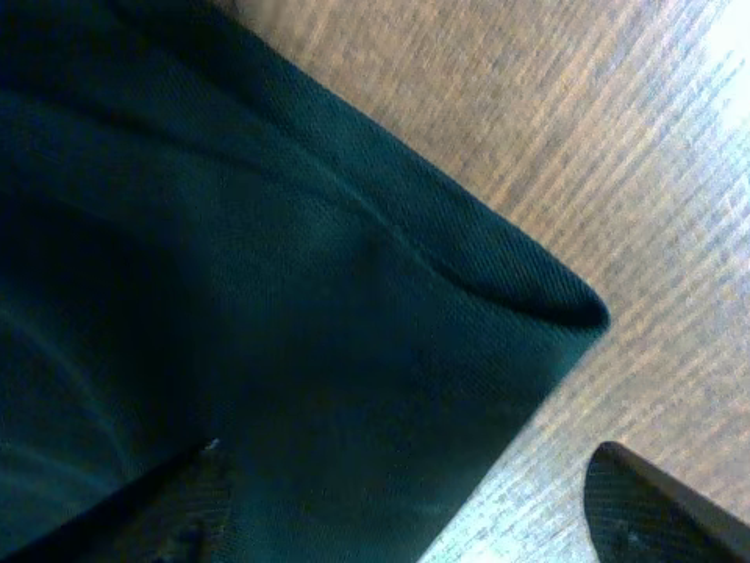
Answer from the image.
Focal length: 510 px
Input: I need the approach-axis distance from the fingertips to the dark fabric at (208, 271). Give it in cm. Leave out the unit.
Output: 2.9
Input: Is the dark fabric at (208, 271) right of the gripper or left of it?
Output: left
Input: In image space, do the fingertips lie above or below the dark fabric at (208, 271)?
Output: below
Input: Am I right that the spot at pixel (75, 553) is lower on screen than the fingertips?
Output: yes
